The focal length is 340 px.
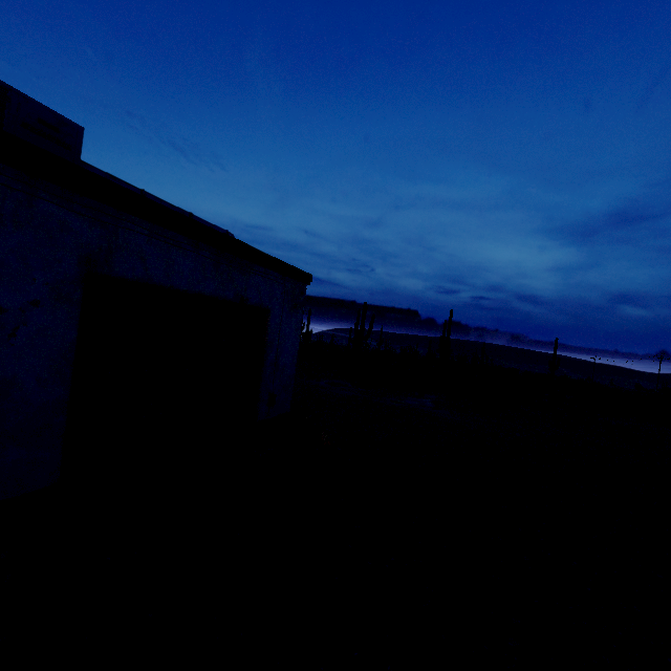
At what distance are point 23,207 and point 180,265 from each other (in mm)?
1844

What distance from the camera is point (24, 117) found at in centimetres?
380

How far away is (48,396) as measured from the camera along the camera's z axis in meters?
3.54

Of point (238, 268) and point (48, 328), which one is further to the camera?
point (238, 268)

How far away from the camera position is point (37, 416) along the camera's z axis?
3473mm

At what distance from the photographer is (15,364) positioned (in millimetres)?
3254

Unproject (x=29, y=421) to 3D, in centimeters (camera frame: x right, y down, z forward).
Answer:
(-312, 88, 342)

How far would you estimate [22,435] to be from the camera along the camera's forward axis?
3.38m

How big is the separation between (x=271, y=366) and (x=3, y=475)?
14.7 ft

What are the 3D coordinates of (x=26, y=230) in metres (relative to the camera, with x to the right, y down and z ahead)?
(-2.96, -1.01, 3.21)

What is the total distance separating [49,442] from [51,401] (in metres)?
0.46

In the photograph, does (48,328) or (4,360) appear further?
(48,328)

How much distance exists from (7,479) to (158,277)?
2.67 meters

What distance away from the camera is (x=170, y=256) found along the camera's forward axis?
4.68 m

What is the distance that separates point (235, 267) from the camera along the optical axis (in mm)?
5902

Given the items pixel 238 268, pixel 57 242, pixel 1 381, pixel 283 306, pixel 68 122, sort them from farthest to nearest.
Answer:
pixel 283 306 > pixel 238 268 > pixel 68 122 > pixel 57 242 > pixel 1 381

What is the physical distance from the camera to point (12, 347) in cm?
322

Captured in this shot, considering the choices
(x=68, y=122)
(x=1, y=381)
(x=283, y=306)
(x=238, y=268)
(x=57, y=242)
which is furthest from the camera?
(x=283, y=306)

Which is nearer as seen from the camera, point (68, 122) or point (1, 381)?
point (1, 381)

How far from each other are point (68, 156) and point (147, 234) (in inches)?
53.2

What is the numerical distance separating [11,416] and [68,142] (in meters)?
3.36

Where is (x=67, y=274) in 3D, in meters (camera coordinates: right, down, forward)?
(-2.85, -0.65, 3.57)

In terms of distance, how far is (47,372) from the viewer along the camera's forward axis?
3.51 meters
